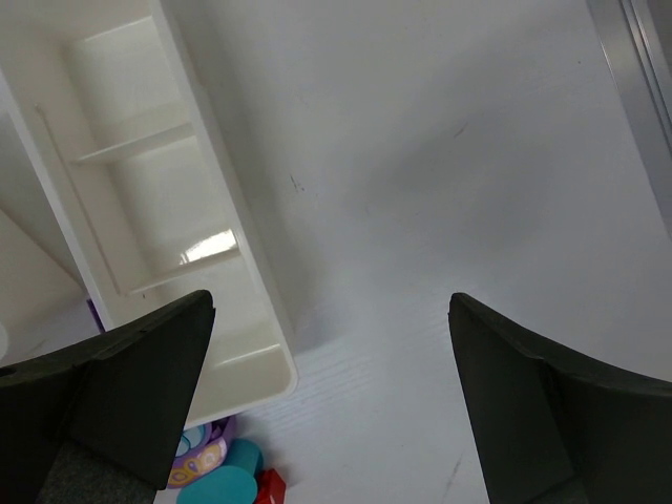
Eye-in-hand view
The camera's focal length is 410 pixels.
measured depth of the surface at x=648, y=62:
28.5 cm.
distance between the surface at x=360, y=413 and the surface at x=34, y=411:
28.3 cm.
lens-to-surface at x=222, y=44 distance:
27.3 cm.
